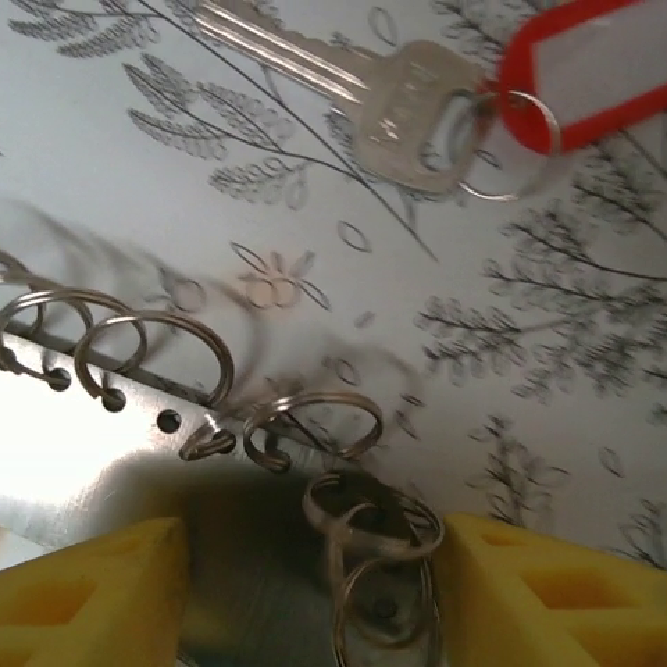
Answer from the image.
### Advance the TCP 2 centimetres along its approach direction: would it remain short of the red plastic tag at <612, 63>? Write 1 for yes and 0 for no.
1

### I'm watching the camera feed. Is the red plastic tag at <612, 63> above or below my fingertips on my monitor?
above

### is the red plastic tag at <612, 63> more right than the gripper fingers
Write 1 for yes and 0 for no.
1

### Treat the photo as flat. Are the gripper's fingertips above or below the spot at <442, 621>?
above

